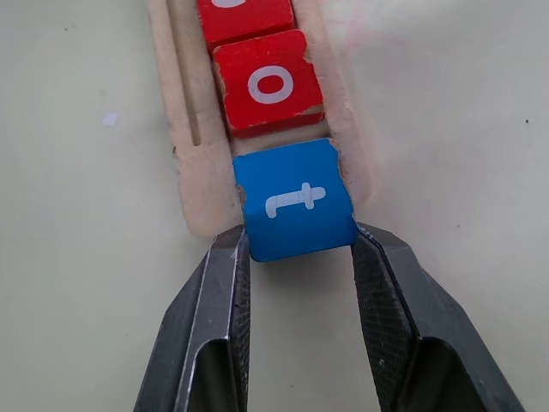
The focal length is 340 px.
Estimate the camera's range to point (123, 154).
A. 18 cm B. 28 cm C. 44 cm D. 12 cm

D

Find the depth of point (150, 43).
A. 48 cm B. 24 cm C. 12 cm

C

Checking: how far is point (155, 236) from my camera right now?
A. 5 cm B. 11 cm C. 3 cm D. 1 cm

B

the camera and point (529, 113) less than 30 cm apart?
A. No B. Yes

B

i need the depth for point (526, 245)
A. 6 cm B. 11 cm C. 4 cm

B

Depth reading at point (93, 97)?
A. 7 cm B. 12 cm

B

